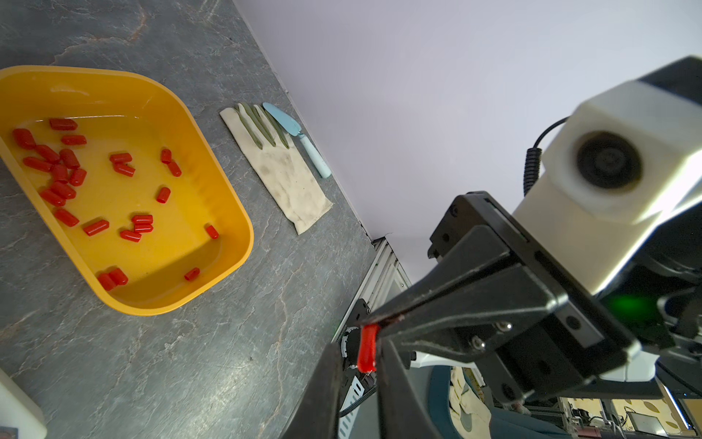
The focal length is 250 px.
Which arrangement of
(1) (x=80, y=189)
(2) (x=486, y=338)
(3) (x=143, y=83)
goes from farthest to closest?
(3) (x=143, y=83), (1) (x=80, y=189), (2) (x=486, y=338)

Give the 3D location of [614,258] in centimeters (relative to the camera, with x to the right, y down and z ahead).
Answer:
(10.1, 1.5, 9.6)

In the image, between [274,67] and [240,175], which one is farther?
[274,67]

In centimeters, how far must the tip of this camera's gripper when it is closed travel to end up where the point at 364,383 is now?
48.2

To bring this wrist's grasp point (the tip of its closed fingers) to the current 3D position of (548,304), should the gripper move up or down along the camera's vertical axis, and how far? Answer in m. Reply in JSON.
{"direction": "up", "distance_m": 0.017}

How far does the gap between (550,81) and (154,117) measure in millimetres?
642

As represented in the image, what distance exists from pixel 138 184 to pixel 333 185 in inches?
15.26

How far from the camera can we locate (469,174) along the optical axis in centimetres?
56.5

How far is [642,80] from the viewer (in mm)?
73

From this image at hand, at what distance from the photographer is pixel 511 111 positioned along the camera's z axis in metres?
0.487

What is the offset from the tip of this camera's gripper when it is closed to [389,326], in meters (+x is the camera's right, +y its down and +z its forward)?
(0.014, -0.008, 0.006)

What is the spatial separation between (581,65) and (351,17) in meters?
0.433

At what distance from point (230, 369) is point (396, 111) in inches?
21.28

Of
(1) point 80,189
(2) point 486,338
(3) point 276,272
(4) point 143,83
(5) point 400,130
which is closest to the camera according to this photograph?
(2) point 486,338

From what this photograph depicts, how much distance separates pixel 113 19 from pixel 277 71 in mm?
308

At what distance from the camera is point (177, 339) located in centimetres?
29.6

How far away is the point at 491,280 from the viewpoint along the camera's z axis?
10.7 centimetres

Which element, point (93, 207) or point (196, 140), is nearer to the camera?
point (93, 207)

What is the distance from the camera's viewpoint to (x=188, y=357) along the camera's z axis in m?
0.299

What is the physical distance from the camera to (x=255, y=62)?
542mm

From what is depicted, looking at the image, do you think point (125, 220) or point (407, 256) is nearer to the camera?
point (125, 220)

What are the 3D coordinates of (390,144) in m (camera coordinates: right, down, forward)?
(0.088, -0.162, 0.594)

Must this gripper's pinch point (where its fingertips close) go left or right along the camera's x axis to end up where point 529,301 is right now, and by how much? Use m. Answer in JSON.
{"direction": "right", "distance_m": 0.071}

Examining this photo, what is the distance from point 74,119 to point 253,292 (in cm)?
28.6

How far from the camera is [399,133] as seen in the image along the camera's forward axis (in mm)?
576

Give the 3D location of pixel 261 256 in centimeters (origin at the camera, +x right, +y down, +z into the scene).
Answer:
(-15.5, 6.2, 41.2)

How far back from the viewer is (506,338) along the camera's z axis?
11.6 centimetres
